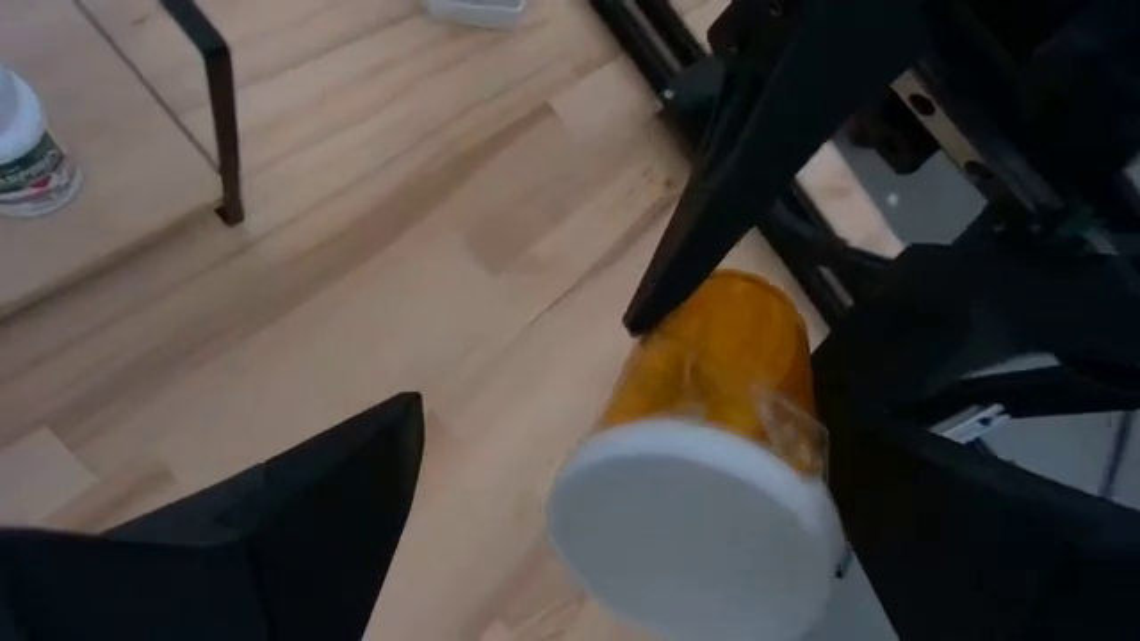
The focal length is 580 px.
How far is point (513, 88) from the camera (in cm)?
50.4
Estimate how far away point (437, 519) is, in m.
0.396
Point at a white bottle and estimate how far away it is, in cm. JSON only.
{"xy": [41, 178], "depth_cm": 27.3}
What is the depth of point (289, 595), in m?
0.064
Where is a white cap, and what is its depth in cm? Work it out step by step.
Location: (695, 527)
Endpoints: (562, 470), (828, 596)
Apparent size = √((828 − 562)² + (596 − 470)²) = 294 px
Actual size ≈ 4.3 cm
Depth = focal length × actual size / apparent size = 580 × 4.3 / 294 = 8.5 cm
